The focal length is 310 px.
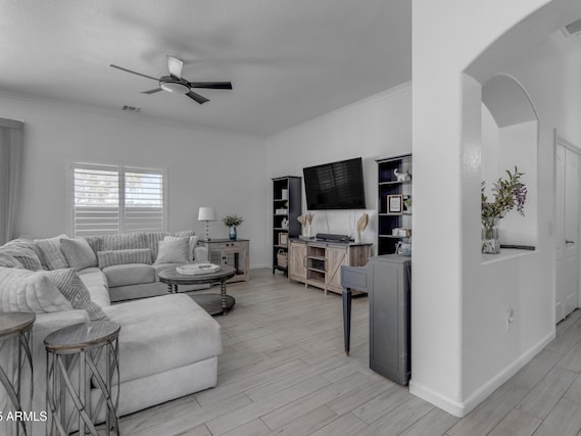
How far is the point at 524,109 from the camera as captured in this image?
2.61m

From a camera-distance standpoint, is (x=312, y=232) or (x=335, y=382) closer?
(x=335, y=382)

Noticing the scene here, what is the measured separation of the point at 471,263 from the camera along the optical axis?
1.88 metres

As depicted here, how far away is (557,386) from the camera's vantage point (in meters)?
2.11

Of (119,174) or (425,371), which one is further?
(119,174)

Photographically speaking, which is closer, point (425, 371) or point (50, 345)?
point (50, 345)

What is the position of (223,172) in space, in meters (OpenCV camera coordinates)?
(-1.44, -0.99, 6.70)

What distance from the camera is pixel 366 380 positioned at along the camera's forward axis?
225cm

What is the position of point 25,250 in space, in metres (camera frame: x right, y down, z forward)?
(-2.83, 0.35, 3.39)

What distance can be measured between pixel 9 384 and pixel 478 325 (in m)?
2.55

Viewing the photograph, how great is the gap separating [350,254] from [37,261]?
3.74 meters

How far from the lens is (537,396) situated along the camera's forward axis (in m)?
2.00

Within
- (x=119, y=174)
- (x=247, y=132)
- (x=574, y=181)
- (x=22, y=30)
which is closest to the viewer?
(x=22, y=30)

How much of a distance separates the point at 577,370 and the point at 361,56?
11.7 ft

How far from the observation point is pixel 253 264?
23.3 ft

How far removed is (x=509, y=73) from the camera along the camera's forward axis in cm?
223

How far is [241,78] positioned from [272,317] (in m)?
3.09

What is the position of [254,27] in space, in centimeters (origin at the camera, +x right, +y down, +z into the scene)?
(-34, -183, 296)

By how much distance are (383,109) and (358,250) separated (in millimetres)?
2171

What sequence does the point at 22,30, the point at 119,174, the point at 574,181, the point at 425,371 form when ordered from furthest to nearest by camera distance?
the point at 119,174 > the point at 574,181 > the point at 22,30 > the point at 425,371

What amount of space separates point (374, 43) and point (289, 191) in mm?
3347

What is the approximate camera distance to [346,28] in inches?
116

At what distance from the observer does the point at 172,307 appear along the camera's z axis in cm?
256
